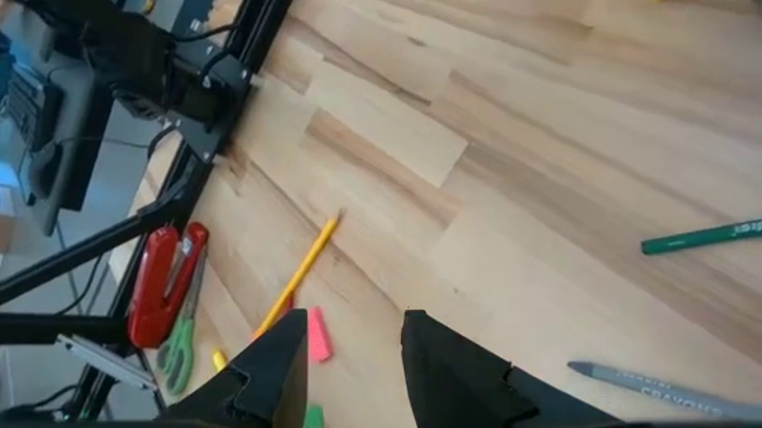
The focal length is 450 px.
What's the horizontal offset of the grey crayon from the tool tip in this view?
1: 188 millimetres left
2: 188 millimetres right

2

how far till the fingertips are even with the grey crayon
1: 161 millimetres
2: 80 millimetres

2

